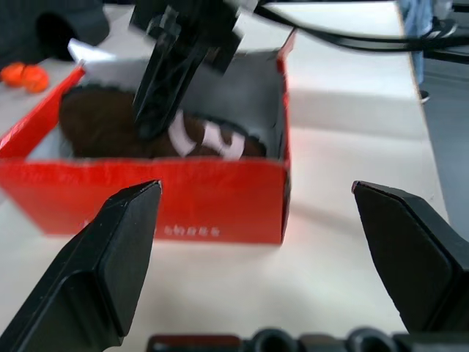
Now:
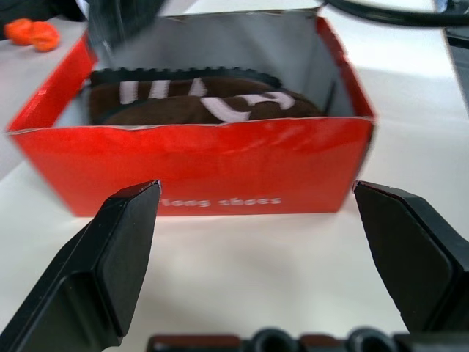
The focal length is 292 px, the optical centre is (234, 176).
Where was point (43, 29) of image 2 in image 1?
[34, 72]
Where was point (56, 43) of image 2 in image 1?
[45, 84]
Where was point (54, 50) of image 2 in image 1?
[43, 91]
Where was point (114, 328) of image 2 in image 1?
on the gripper
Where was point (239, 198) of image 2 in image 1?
[186, 231]
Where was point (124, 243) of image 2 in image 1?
on the gripper
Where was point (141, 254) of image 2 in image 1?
on the gripper
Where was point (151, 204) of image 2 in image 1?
on the gripper
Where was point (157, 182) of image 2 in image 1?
on the gripper
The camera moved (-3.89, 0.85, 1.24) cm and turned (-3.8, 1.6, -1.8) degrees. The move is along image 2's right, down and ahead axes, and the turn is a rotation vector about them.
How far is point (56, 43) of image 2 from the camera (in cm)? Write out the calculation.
Same point in image 1: (45, 84)
Lens distortion: small
Corrected for the turn = (45, 84) rotated by (3.8, -1.6, 1.8) degrees = (32, 54)
Parallax in x = 32 - 56 = -24 px
Pixels from centre = 32 - 234 = -202 px
Depth = (focal length * move right - pixels from centre * move ahead) / parallax = (292 * (-3.89) - (-202) * 1.24) / (-24) = (-1135.88 - (-250.48)) / (-24) = -885.4 / (-24) = 36.9 cm
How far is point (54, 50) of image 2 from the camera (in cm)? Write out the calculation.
Same point in image 1: (43, 91)
Lens distortion: small
Corrected for the turn = (43, 91) rotated by (3.8, -1.6, 1.8) degrees = (30, 61)
Parallax in x = 30 - 54 = -24 px
Pixels from centre = 30 - 234 = -204 px
Depth = (focal length * move right - pixels from centre * move ahead) / parallax = (292 * (-3.89) - (-204) * 1.24) / (-24) = (-1135.88 - (-252.96)) / (-24) = -882.92 / (-24) = 36.8 cm
